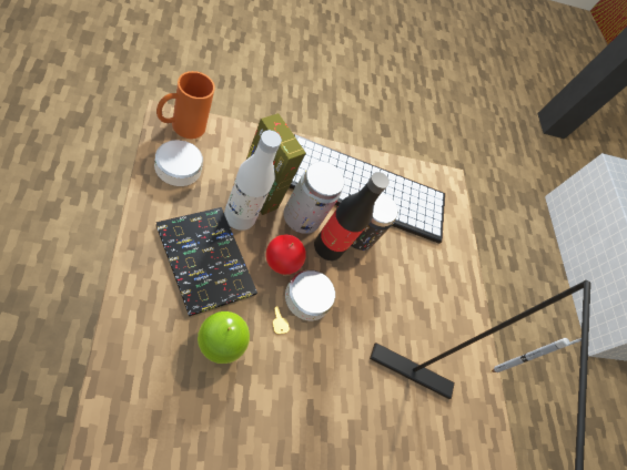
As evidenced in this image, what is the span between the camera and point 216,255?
2.848 ft

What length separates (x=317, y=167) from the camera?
0.867 meters

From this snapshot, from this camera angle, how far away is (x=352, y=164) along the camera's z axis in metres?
1.059

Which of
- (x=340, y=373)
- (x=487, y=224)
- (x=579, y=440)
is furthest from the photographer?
(x=487, y=224)

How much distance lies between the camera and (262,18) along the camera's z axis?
249.2cm

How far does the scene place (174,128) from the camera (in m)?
0.968

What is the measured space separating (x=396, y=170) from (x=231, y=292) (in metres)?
0.485

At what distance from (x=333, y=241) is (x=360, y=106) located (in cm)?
165.9

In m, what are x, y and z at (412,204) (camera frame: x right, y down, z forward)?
(0.208, -0.065, 1.061)

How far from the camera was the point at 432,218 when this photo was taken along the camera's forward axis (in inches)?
41.72

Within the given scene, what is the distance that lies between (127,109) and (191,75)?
3.931ft

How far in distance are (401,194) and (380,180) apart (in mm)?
303

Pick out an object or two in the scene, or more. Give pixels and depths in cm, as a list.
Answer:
- jar (313, 197): 85.6 cm
- can (310, 295): 86.2 cm
- bottle (350, 218): 83.0 cm
- mug (188, 106): 90.2 cm

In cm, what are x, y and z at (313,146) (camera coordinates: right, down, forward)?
(0.0, -18.5, 105.2)

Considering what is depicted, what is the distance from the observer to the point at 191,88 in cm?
94.3

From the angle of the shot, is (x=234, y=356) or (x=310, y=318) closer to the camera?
(x=234, y=356)

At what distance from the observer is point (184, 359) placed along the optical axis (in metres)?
0.780

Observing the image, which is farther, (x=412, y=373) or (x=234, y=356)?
(x=412, y=373)
